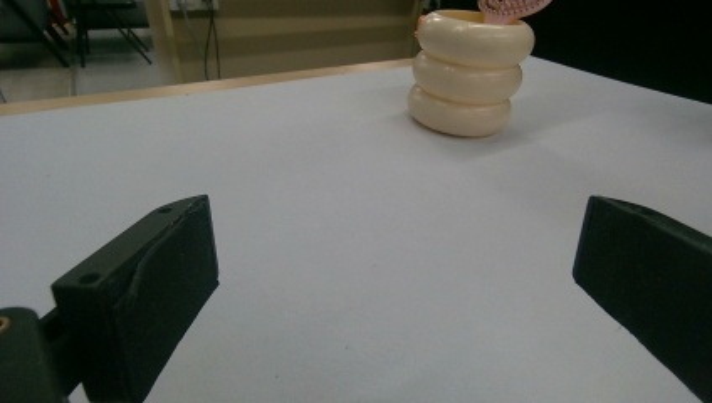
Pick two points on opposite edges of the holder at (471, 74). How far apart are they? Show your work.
Actual span ~ 10.0 cm
Edges: (413, 63), (520, 83)
Span in the image = sqrt((520 - 413)**2 + (83 - 63)**2) = 109 px
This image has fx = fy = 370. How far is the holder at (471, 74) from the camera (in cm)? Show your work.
Distance = focal length * actual span / span in the image = 370 * 10.0 / 109 = 33.9 cm
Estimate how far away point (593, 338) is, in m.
0.176
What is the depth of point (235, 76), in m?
1.527
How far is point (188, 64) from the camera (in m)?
1.437
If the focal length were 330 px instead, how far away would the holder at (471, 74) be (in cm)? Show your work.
Distance = focal length * actual span / span in the image = 330 * 10.0 / 109 = 30.3 cm
